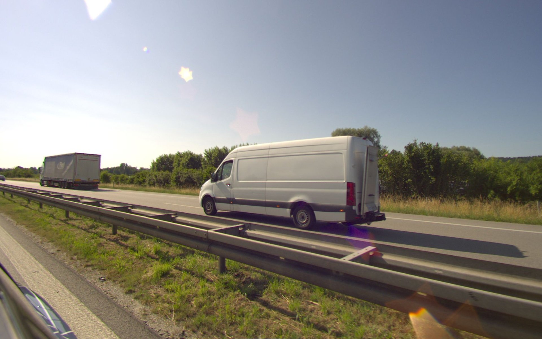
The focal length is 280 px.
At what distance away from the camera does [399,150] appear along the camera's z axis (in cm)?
642

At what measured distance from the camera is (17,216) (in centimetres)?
962

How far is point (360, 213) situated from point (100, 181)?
31246mm

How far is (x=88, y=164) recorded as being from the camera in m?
29.7

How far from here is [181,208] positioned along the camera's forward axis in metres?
13.5

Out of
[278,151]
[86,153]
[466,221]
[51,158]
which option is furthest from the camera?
[51,158]

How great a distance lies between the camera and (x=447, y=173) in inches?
227

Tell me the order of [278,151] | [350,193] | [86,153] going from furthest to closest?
1. [86,153]
2. [278,151]
3. [350,193]

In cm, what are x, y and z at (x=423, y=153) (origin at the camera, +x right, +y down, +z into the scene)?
(340, -32, 610)

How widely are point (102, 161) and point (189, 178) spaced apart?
14700 millimetres

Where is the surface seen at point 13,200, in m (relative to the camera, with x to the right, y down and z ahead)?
(-14.21, 1.75, 15.82)

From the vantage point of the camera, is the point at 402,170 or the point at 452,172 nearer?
the point at 452,172

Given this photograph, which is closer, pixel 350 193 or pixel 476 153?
pixel 476 153

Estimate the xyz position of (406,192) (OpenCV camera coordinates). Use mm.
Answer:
(3072, 518, 6198)

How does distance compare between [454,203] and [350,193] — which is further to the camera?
[350,193]

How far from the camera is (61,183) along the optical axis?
110ft

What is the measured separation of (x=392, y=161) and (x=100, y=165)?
105 feet

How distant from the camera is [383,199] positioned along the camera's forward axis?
21.3 ft

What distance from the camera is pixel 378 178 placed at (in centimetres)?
663

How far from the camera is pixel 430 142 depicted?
19.9 ft

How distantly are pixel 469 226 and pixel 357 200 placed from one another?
2.24m

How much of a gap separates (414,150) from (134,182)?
190 feet

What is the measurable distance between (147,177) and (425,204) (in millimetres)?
54552
